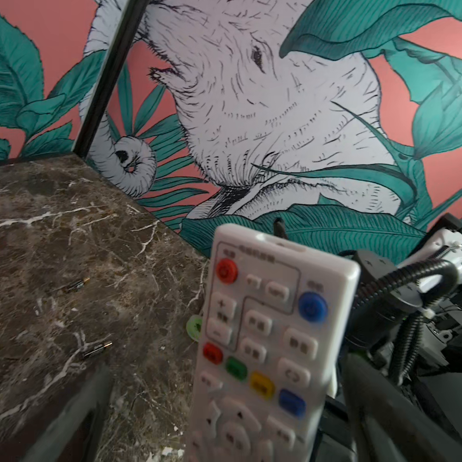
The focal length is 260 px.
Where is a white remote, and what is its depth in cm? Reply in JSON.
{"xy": [247, 422], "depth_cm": 8.9}
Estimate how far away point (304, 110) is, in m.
0.650
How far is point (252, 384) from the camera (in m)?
0.086
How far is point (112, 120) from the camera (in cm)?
76.9
